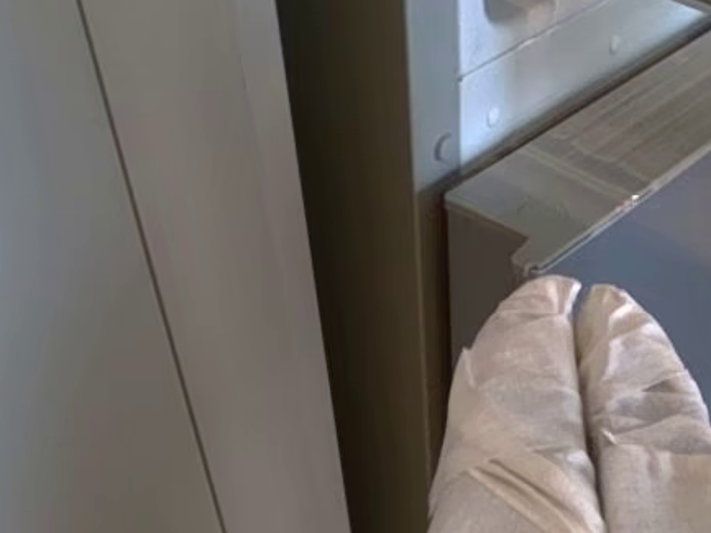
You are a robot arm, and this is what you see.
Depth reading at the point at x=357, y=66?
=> 15.3 inches
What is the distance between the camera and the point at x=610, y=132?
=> 17.3 inches
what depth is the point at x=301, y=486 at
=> 18.8 inches
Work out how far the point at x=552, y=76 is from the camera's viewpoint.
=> 17.7 inches
